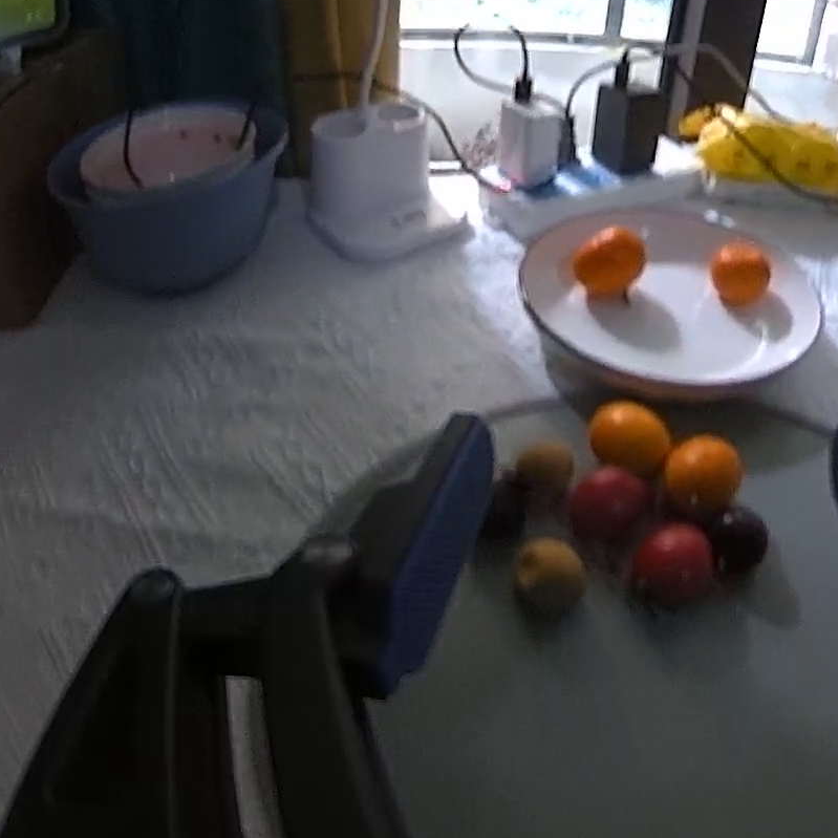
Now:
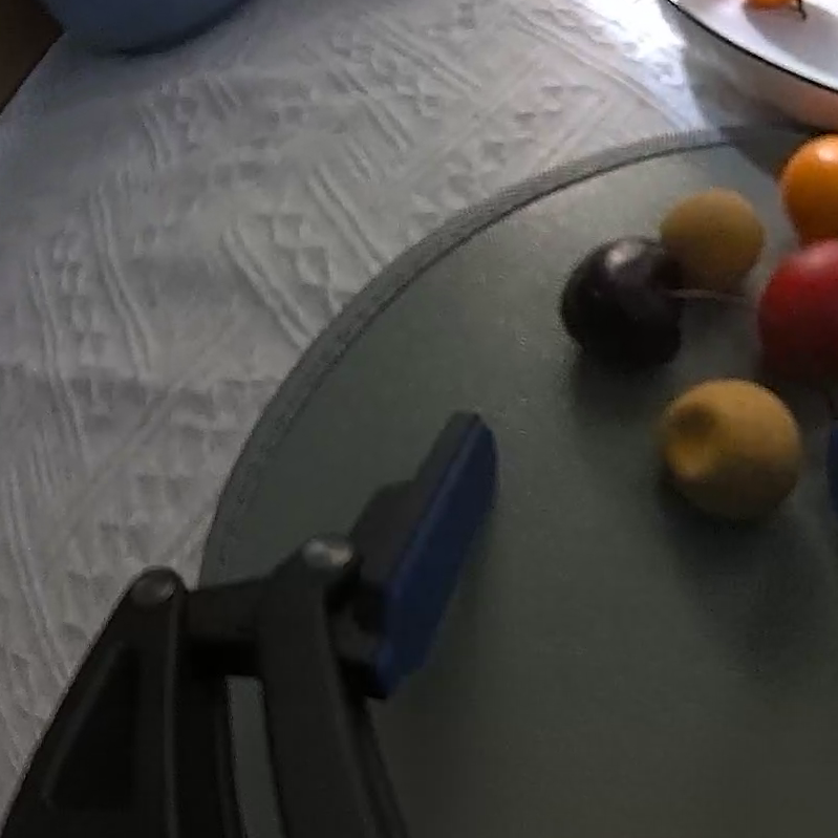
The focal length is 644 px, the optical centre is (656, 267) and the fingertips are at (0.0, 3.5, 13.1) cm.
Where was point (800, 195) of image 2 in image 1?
[598, 441]
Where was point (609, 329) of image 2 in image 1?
[486, 514]
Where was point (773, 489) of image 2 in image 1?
[571, 592]
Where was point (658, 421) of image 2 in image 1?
[513, 562]
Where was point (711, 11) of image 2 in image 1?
[561, 304]
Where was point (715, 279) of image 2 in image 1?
[548, 487]
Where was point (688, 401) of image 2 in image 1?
[526, 549]
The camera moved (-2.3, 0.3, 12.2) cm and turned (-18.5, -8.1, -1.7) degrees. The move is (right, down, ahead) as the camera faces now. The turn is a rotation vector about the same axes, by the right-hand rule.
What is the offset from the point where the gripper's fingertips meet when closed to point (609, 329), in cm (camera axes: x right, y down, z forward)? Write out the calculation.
Match in image 1: (486, 514)
Lens distortion: too large to triangulate
Depth ≈ 12.8 cm
Right of the camera = (x − centre x) × depth / focal length = (609 − 656) × 12.8 / 644 = -0.9 cm
Down from the camera = (y − centre y) × depth / focal length = (329 − 267) × 12.8 / 644 = 1.2 cm
Offset = (right, down, depth) − fingertips = (-0.9, 1.2, 12.8) − (0.0, 3.5, 13.1) = (-0.9, -2.3, -0.3) cm
Between the fingers? no
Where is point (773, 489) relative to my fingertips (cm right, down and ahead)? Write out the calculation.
Match in image 1: (571, 592)
Lens distortion: too large to triangulate
Depth ≈ 11.1 cm
Right of the camera ≈ 2.1 cm
Down from the camera ≈ 4.0 cm
Offset = (right, down, depth) − fingertips = (2.1, 4.0, 11.1) − (0.0, 3.5, 13.1) = (2.1, 0.5, -2.0) cm
Between the fingers? maybe
